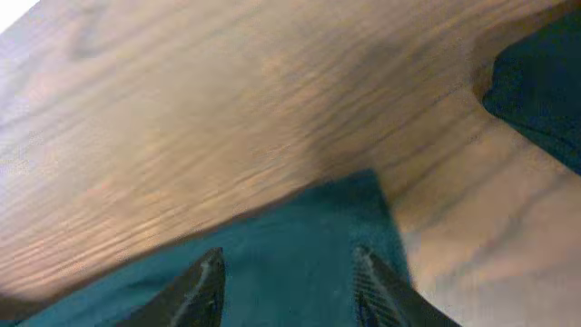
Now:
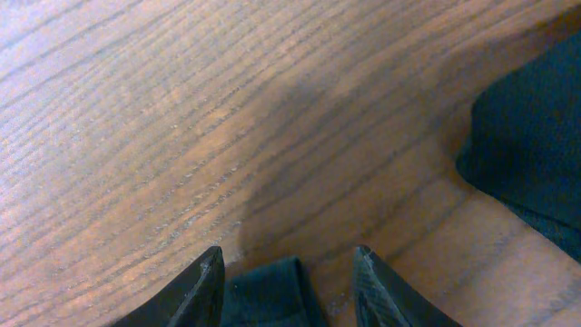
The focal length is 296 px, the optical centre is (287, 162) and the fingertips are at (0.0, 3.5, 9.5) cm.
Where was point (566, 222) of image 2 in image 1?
[554, 133]
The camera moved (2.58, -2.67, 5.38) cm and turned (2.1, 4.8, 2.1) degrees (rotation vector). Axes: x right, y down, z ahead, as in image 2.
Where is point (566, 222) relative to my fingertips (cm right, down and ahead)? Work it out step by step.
In image 1: (554, 133)
Lens distortion: small
With the camera's turn undone = (554, 133) rotated by (-2.1, -4.8, -2.1) degrees = (510, 137)
Disparity in y = 137 - 222 = -85 px
Pixels from centre = 137 - 162 = -25 px
Depth = (focal length · move down - pixels from centre · move ahead) / disparity = (296 · (-2.67) - (-25) · 5.38) / (-85) = (-790.32 - (-134.5)) / (-85) = -655.82 / (-85) = 7.7 cm
Right of the camera = (x - centre x) · depth / focal length = (566 - 287) · 7.7 / 296 = 7.3 cm
Down from the camera = (y - centre y) · depth / focal length = (222 - 162) · 7.7 / 296 = 1.6 cm
From the fingertips = (right, down, depth) - fingertips = (7.3, 1.6, 7.7) - (0.0, 3.5, 9.5) = (7.3, -1.9, -1.8) cm
Between the fingers? no
